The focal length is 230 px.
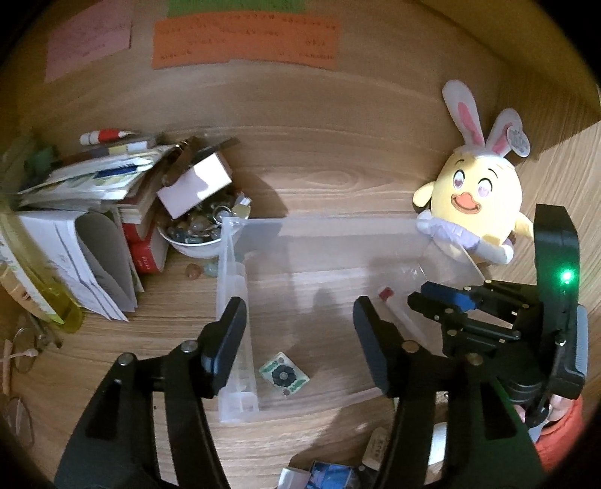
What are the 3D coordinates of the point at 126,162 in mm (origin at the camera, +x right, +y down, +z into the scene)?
(-141, -65, 140)

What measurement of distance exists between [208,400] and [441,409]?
0.221 meters

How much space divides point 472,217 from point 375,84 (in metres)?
0.216

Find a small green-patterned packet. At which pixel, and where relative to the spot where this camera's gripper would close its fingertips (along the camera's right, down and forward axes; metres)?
(284, 374), offset (-0.012, 0.070, 0.032)

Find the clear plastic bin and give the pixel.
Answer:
(240, 286)

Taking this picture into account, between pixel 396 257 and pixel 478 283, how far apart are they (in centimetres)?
11.6

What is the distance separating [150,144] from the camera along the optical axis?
0.187 metres

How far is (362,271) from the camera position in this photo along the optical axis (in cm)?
27.8

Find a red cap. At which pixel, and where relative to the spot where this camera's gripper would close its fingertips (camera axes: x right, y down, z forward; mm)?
(386, 293), offset (103, 25, 126)

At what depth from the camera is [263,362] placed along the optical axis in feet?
0.604

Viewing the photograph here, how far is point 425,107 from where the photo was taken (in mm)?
256

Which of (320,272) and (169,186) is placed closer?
(169,186)

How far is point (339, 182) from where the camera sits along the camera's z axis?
0.324m

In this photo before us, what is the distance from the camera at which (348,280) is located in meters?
0.266

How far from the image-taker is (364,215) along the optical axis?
0.373 meters

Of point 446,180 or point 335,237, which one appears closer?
point 335,237

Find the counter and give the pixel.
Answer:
(169, 346)

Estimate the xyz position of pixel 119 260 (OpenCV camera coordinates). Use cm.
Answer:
(-17.0, 1.7, 16.8)

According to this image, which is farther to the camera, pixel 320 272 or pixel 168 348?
pixel 320 272

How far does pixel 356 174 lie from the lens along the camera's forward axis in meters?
0.320

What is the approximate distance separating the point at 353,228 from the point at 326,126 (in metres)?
0.136
